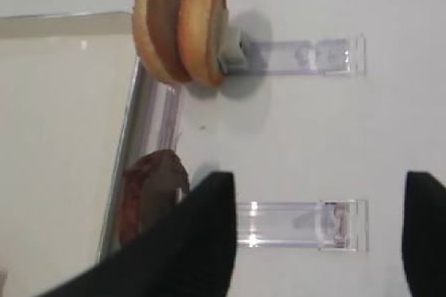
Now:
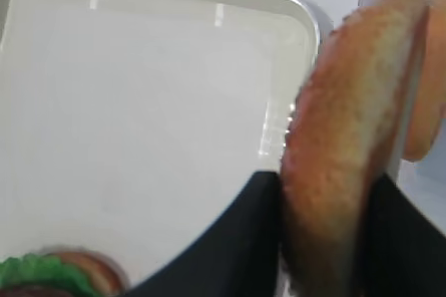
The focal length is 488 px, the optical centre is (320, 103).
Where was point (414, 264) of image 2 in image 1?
on the gripper
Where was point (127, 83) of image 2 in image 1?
[11, 103]
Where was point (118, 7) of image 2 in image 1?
[7, 54]
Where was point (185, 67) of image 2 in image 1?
[56, 83]
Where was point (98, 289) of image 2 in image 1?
out of view
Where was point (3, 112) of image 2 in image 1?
out of view
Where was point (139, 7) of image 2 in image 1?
[23, 51]
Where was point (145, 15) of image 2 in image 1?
[27, 55]
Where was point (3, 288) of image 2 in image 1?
out of view
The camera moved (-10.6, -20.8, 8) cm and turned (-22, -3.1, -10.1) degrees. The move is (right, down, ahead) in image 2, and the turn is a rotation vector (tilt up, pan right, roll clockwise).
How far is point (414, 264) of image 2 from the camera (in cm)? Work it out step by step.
Same point in image 1: it moves with the camera, so can't triangulate
Depth by eye ~ 7.7 cm
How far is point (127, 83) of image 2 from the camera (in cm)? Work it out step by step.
Same point in image 1: (11, 103)
Lens distortion: small
Without the rotation = (11, 103) rotated by (22, 3.1, 10.1) degrees = (41, -148)
Disparity in y = -148 - 83 = -231 px
Pixels from centre = -148 - 103 = -251 px
Depth = (focal length * move down - pixels from centre * move ahead) / disparity = (488 * (-20.8) - (-251) * 8) / (-231) = (-10150.4 - (-2008)) / (-231) = -8142.4 / (-231) = 35.2 cm
